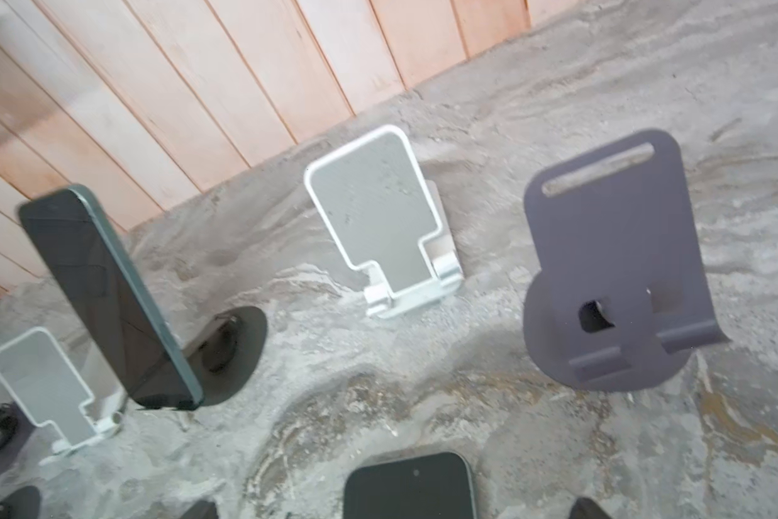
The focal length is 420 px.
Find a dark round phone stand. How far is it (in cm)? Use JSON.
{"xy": [225, 350], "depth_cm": 33.5}
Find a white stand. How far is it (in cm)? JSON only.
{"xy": [65, 397], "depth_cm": 34.1}
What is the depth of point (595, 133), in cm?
30.4
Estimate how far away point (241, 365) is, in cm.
32.8
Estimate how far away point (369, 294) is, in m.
0.29
